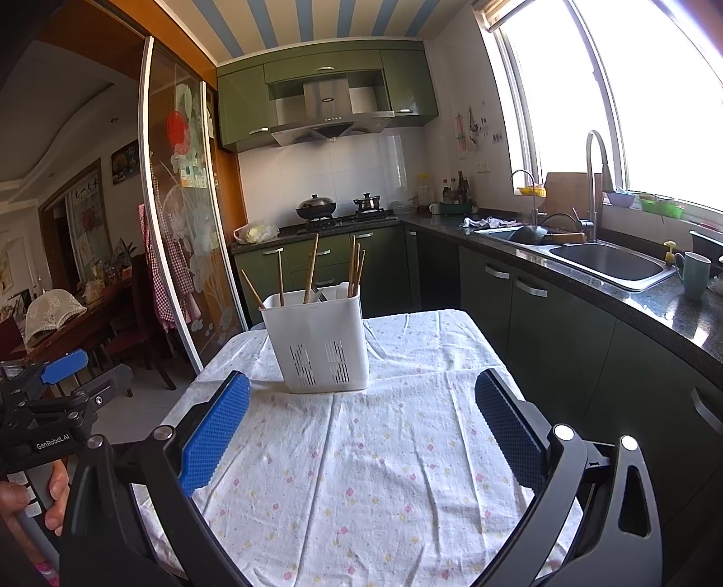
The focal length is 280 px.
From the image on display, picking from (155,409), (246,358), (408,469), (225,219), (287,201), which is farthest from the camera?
(287,201)

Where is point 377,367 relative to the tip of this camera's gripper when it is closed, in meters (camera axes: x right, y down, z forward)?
(0.032, 0.086, 0.352)

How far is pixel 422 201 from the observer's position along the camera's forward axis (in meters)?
2.413

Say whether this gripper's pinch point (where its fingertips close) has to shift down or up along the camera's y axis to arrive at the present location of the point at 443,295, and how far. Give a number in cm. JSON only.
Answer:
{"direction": "up", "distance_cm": 5.3}

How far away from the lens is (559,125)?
0.952m

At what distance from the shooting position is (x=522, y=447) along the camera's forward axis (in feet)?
0.223

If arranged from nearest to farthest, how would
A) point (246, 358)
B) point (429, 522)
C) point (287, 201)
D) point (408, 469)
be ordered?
1. point (429, 522)
2. point (408, 469)
3. point (246, 358)
4. point (287, 201)

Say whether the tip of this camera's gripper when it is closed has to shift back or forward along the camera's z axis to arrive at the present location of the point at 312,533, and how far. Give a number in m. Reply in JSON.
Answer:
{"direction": "forward", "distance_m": 0.076}

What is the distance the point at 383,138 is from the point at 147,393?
2934 mm

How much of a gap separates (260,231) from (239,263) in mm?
283

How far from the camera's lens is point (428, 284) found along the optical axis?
5.571 feet

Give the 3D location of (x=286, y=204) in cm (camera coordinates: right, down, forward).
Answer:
(-65.4, -83.5, 234.5)

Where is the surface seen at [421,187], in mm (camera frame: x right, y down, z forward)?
(573, -1015, 2382)

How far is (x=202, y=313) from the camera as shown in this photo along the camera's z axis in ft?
4.566

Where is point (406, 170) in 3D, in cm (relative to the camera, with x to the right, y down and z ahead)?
(43.6, -118.4, 237.7)

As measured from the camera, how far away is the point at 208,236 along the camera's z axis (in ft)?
5.265

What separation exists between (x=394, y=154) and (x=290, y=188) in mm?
998

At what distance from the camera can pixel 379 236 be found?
6.537 ft

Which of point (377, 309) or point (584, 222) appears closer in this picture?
point (584, 222)

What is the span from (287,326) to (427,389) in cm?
22.9

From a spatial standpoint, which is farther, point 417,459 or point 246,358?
point 246,358

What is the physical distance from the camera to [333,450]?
1.048 ft

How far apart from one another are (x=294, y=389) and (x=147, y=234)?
1449 mm

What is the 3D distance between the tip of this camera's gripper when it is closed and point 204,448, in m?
0.079

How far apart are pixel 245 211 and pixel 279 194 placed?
353 mm

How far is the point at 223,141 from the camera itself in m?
1.759

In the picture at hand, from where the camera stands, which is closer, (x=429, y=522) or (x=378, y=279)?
(x=429, y=522)
